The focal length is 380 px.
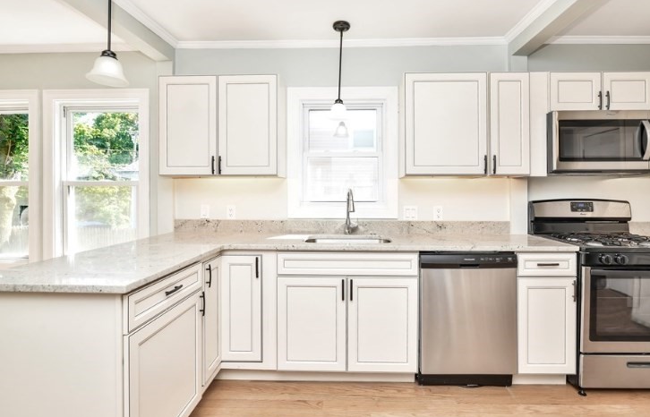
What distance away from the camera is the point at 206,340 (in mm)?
2244

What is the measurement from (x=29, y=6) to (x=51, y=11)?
0.11 meters

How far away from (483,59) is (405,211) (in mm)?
1349

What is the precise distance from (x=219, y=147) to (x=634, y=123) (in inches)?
112

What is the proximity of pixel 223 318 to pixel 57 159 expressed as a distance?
1.99 meters

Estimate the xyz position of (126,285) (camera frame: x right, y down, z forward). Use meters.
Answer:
(-0.73, 0.29, 1.45)

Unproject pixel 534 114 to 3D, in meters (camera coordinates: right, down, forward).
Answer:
(1.47, -0.65, 2.63)

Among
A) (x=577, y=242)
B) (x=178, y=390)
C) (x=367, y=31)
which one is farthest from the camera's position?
(x=367, y=31)

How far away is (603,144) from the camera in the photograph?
2.53 metres

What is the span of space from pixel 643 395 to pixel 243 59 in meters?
3.60

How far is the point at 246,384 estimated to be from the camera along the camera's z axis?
251cm

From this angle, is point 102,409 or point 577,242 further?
point 577,242

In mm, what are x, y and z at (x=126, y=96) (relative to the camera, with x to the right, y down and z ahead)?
(-1583, -900, 3125)

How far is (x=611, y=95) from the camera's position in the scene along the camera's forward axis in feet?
8.56

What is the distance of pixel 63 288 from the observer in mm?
1444

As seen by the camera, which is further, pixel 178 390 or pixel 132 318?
pixel 178 390

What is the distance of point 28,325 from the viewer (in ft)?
4.83

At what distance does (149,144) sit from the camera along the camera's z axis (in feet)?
10.2

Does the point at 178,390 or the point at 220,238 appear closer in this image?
the point at 178,390

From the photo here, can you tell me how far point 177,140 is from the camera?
110 inches

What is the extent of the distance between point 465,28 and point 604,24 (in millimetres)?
991

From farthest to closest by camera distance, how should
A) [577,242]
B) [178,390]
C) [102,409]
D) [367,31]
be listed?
[367,31]
[577,242]
[178,390]
[102,409]

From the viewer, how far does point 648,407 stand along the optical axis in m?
2.17
